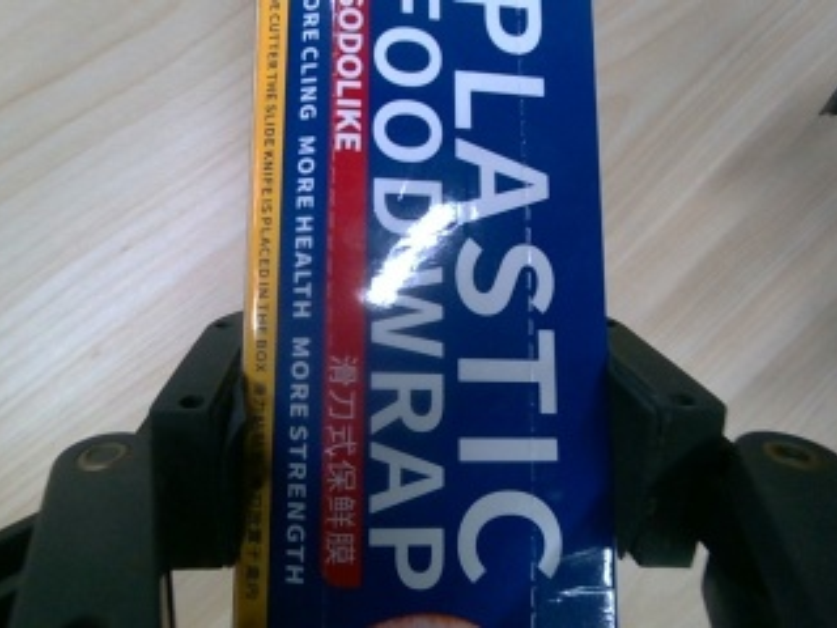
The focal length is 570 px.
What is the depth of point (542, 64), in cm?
9.3
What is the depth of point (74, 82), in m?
0.191
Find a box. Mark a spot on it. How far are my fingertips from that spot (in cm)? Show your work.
Where the fingertips would meet: at (401, 352), depth ≈ 11.4 cm
Box: at (427, 522), depth ≈ 8.0 cm
Forward = object depth − fingertip depth = 8.0 − 11.4 = -3.4 cm
Right of the fingertips ≈ 0.1 cm
Down from the fingertips ≈ 2.2 cm
Total distance = √(forward² + right² + down²) = √((-3.4)² + 0.1² + 2.2²) = 4.1 cm
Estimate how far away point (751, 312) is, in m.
0.248
